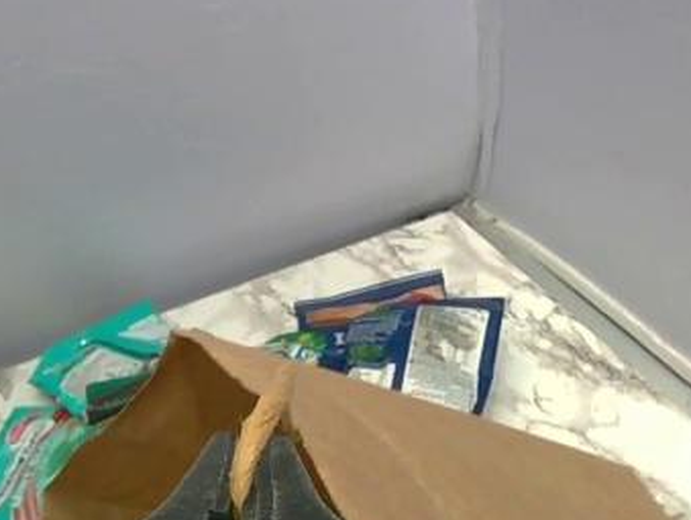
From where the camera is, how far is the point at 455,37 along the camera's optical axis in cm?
77.9

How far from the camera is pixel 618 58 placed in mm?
643

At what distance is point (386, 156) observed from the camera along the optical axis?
32.00 inches

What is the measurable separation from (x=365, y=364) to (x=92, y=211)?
0.282 m

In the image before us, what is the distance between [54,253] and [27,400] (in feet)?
0.432

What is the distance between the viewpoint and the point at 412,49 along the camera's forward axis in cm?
76.4

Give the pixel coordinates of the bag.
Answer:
(445,510)

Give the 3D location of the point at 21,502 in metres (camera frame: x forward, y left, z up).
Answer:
(0.546, 0.233, -0.173)

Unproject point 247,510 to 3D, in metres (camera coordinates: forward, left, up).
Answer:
(0.103, 0.013, -0.033)

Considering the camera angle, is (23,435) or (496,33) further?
(496,33)

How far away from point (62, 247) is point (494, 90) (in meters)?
0.432

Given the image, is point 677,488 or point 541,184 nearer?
point 677,488

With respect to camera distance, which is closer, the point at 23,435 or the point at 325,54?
the point at 23,435

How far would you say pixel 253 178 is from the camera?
2.475 ft

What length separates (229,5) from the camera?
662mm

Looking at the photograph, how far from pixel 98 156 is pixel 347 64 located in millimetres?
235

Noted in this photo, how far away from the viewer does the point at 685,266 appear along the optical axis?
63.8cm

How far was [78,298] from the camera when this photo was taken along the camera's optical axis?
734mm
